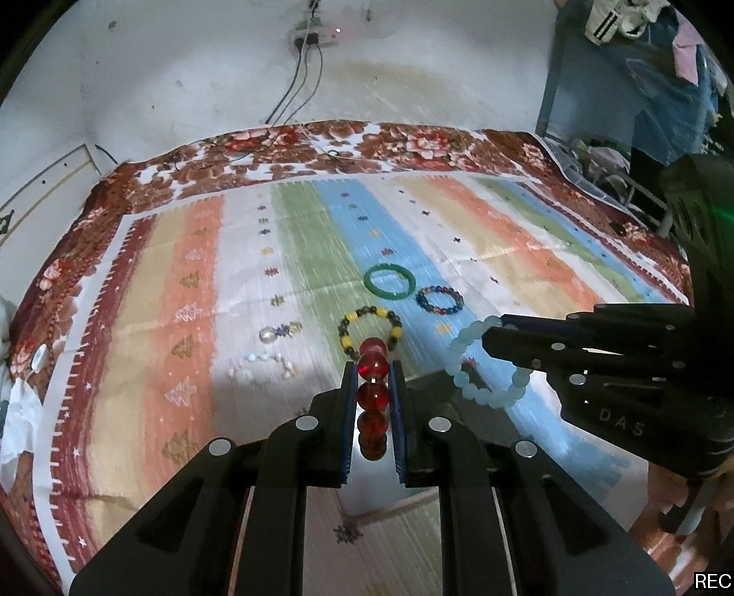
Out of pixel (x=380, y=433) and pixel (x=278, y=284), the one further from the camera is pixel (x=278, y=284).
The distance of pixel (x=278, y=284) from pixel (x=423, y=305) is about 8.2 in.
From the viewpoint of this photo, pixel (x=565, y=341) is 4.4 in away.
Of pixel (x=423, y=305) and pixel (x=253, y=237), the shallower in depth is pixel (x=423, y=305).
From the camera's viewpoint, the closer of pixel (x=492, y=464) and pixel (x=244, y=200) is pixel (x=492, y=464).
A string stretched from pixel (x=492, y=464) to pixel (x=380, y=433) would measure 2.0 in.
